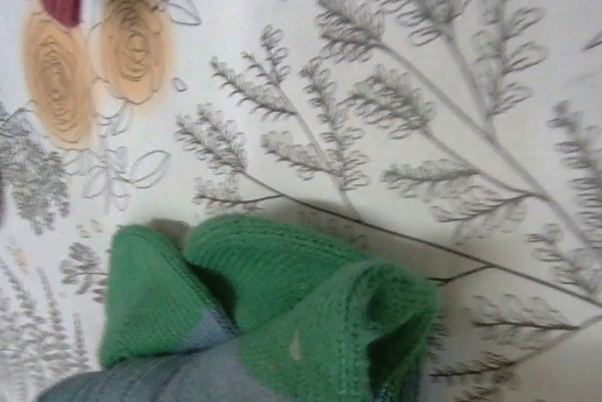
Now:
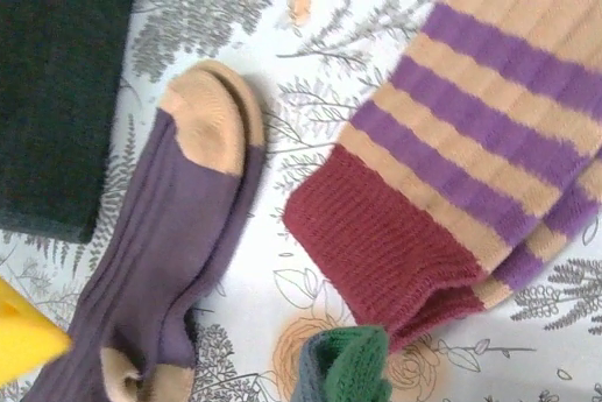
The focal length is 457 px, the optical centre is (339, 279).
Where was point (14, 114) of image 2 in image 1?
out of view
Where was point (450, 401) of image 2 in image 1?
[180, 79]
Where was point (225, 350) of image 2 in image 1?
out of view
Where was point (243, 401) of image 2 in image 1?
[23, 147]
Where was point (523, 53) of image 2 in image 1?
out of view
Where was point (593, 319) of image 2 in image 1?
out of view
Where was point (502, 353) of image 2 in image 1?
out of view
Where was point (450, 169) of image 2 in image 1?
out of view
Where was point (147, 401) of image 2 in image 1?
out of view
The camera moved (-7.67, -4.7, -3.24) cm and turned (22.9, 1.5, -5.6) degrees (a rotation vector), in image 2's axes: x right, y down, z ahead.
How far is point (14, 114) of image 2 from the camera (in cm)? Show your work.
In image 1: out of view, so can't triangulate
Estimated depth ≈ 24.2 cm
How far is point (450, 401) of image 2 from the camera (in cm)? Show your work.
In image 1: (180, 79)
Lens distortion: small
Corrected for the turn = (180, 79) rotated by (-22.9, -1.5, 5.6) degrees = (192, 259)
Shift in x = 192 − 450 = -258 px
Pixels from centre = 192 − 339 = -147 px
Depth = (focal length × move right − pixels from centre × move ahead) / shift = (457 × (-7.67) − (-147) × (-3.24)) / (-258) = (-3505.19 − 476.28) / (-258) = -3981.47 / (-258) = 15.4 cm
